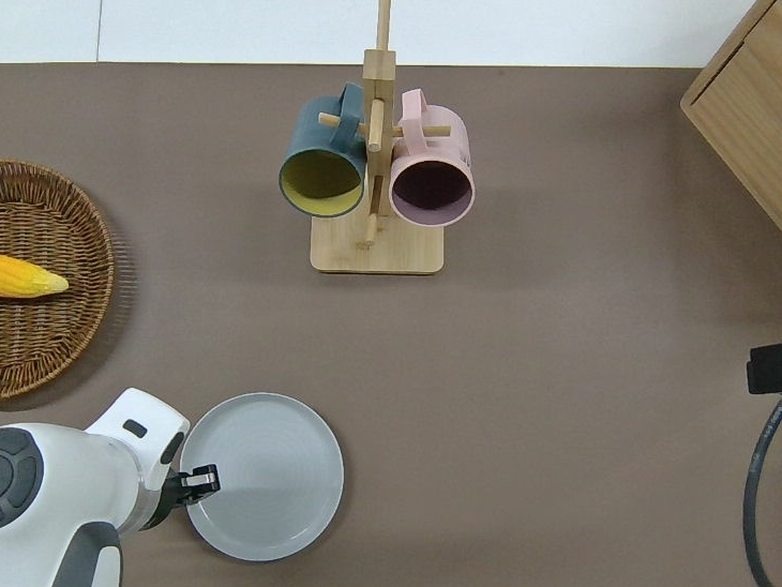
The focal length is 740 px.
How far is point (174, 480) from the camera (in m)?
0.70
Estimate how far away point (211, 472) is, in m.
0.75
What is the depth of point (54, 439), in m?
0.52
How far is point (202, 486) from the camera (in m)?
0.75
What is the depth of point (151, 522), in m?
0.69
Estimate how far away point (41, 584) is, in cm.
50.5
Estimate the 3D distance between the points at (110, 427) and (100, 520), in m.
0.10
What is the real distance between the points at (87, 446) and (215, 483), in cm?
21.1
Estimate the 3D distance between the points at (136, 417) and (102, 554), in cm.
13.9
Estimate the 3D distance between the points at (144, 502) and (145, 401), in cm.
8.9
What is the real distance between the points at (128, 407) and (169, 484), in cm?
9.0
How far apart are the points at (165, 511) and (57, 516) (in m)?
0.19
